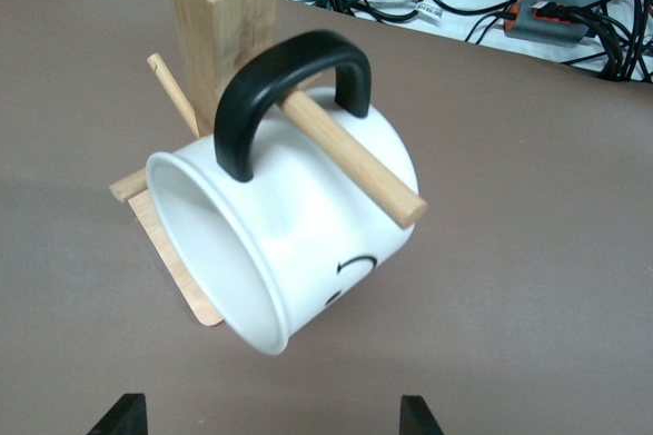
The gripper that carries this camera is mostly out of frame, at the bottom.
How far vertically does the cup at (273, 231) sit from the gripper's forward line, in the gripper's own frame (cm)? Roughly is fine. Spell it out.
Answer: Up by seven centimetres.
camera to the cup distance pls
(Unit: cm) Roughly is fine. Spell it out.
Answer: Fifteen centimetres.
